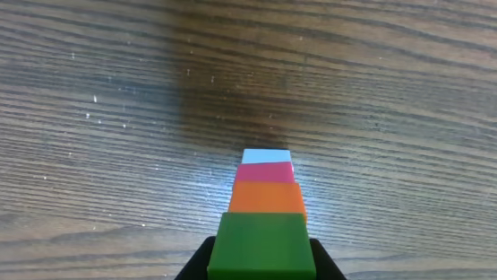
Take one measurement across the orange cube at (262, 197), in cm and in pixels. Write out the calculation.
True span ≈ 2.6 cm
Opposite edges: (233, 194), (302, 202)
Span in the image = sqrt((302 - 233)^2 + (202 - 194)^2) = 69 px
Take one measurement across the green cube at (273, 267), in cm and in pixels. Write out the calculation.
True span ≈ 2.8 cm
Opposite edges: (208, 267), (314, 267)
Span in the image = 314 - 208 = 106 px
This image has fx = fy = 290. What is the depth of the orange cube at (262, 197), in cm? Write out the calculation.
Depth = focal length * true span / span in the image = 290 * 2.6 / 69 = 10.9 cm
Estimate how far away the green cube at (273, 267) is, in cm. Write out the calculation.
Depth = focal length * true span / span in the image = 290 * 2.8 / 106 = 7.7 cm
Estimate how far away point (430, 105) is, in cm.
15.6
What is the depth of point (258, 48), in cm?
14.8
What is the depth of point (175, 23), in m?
0.145
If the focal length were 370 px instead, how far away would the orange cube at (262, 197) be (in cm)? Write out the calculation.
Depth = focal length * true span / span in the image = 370 * 2.6 / 69 = 13.9 cm
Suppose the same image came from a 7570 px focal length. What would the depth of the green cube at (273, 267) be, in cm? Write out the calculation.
Depth = focal length * true span / span in the image = 7570 * 2.8 / 106 = 200.0 cm
